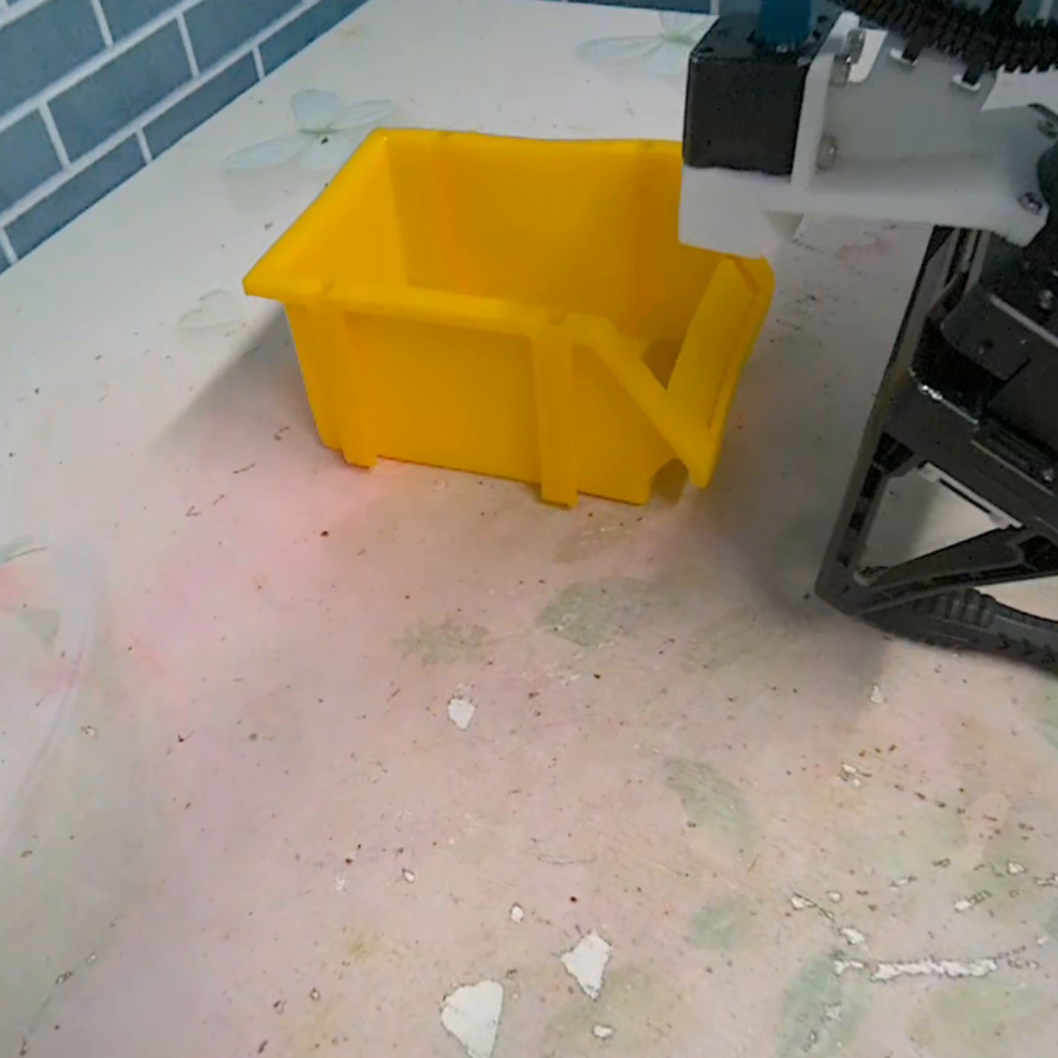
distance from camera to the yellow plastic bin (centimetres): 31.1
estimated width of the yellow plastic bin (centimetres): 18.3
